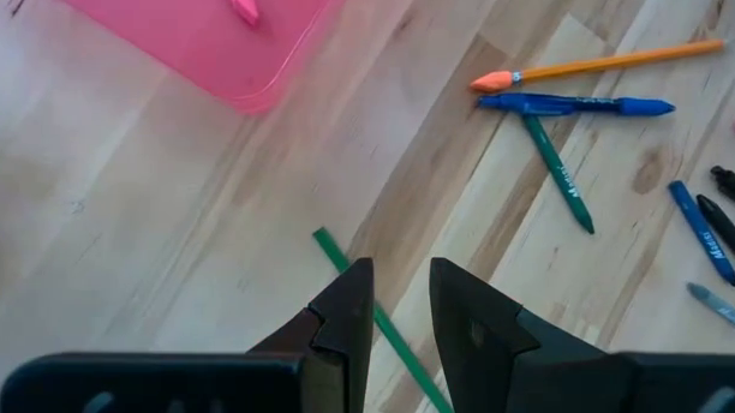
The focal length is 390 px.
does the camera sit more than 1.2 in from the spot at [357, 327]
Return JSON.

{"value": true}

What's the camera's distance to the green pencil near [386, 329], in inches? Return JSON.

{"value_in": 9.1}

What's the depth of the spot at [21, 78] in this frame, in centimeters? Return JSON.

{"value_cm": 20.1}

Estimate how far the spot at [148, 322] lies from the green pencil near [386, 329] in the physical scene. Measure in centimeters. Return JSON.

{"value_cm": 13.2}

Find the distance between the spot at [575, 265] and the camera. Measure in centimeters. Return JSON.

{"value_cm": 25.3}

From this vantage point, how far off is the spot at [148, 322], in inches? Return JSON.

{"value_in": 8.3}

